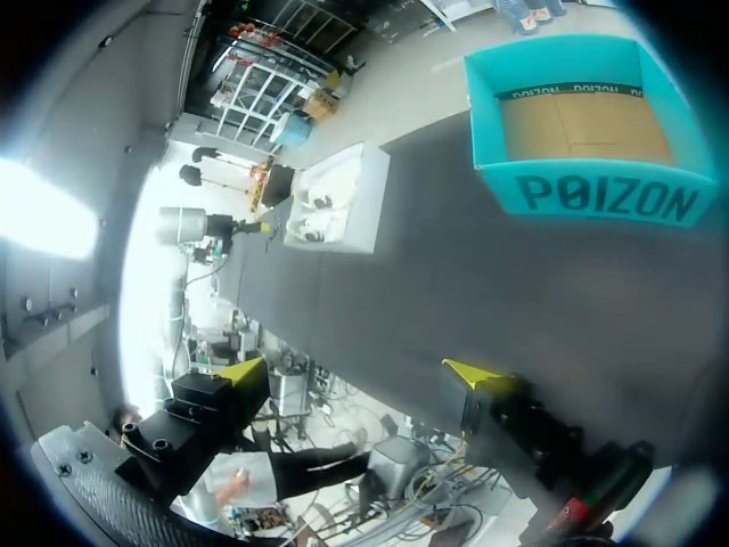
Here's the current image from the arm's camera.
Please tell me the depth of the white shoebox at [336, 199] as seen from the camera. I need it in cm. 70.8 centimeters
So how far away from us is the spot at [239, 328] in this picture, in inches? 133.3 inches
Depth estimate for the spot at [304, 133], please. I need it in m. 3.188 meters
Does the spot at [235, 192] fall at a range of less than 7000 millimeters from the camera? Yes
